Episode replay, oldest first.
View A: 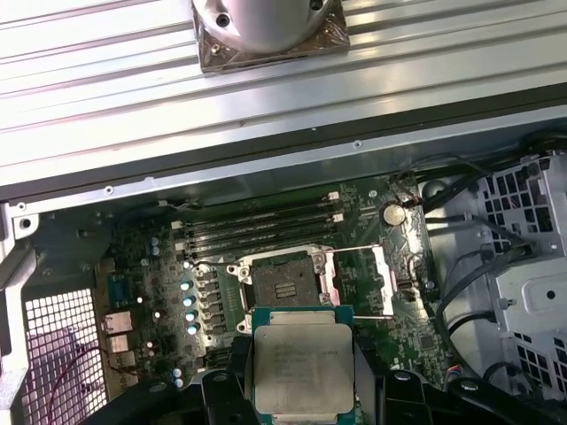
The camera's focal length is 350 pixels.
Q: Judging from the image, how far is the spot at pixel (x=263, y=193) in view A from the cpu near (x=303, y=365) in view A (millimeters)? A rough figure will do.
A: 194 millimetres.
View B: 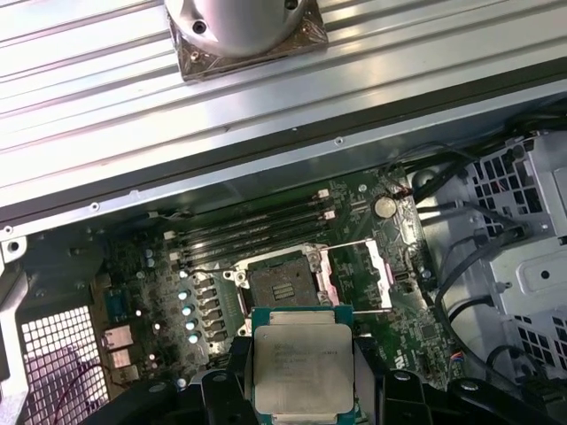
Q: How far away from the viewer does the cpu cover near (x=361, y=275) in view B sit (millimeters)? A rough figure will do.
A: 332 millimetres.
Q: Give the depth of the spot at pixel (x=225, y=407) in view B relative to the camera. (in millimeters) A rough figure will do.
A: 93 millimetres.
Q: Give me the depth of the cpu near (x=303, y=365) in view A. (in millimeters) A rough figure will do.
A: 154 millimetres.
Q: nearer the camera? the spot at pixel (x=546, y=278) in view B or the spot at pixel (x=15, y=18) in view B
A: The spot at pixel (x=546, y=278) in view B.
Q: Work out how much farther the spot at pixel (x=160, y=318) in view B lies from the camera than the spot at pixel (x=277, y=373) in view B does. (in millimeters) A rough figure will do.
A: 179 millimetres.
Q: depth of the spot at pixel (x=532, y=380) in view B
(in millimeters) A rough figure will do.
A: 277 millimetres.
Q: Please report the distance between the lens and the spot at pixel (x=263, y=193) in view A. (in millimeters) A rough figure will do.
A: 326 millimetres.
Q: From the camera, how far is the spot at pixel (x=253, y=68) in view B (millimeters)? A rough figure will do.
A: 372 millimetres.
